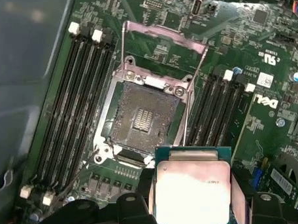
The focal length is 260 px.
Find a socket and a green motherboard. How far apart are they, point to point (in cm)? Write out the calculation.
Socket: at (144, 114), depth ~ 23.3 cm
Green motherboard: at (277, 88), depth ~ 24.0 cm
Offset in the image plane ~ 12.5 cm
Depth offset = 24.0 - 23.3 = 0.7 cm
Total distance = sqrt(offset in the image plane**2 + depth offset**2) = sqrt(12.5**2 + 0.7**2) = 12.5 cm
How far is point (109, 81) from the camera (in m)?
0.236
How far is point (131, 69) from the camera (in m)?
0.225
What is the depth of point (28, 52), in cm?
19.3
